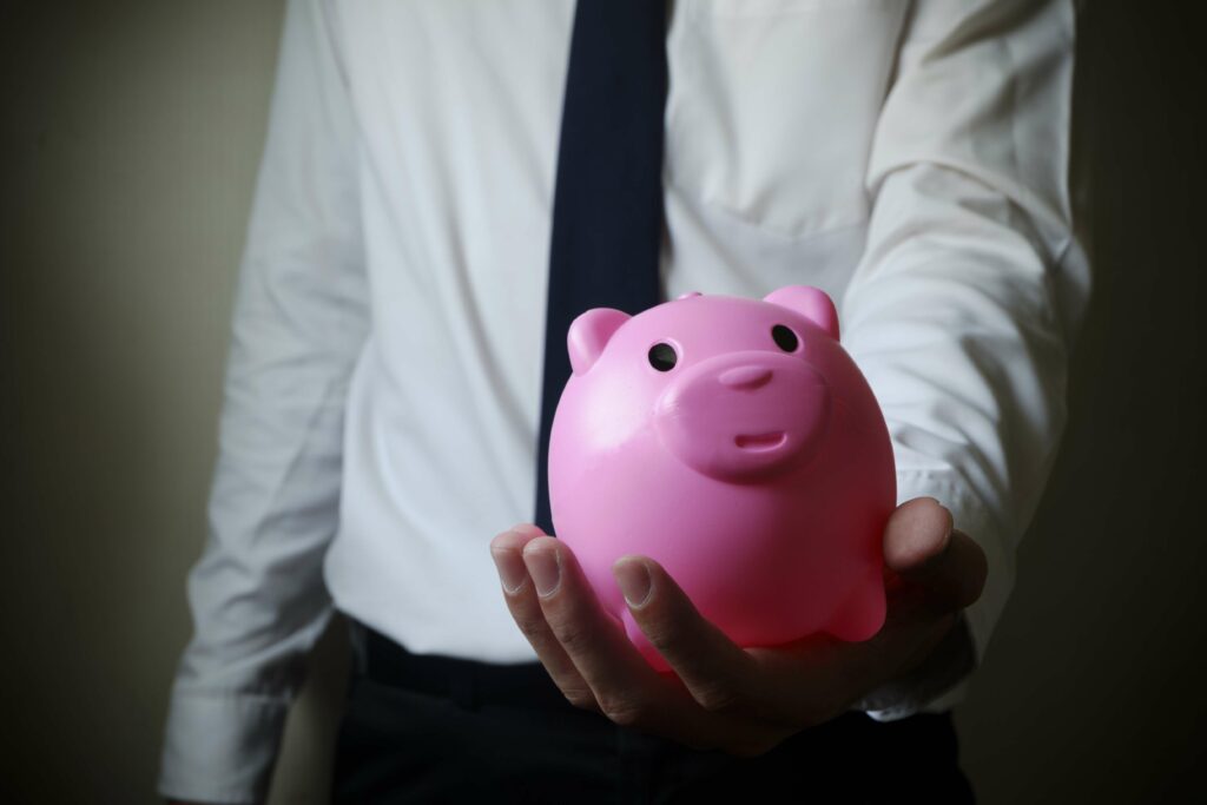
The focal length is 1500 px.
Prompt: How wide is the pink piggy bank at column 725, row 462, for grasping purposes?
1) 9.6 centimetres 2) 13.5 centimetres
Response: 1

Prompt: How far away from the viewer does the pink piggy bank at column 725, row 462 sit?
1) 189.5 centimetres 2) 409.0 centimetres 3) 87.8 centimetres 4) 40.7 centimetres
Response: 4

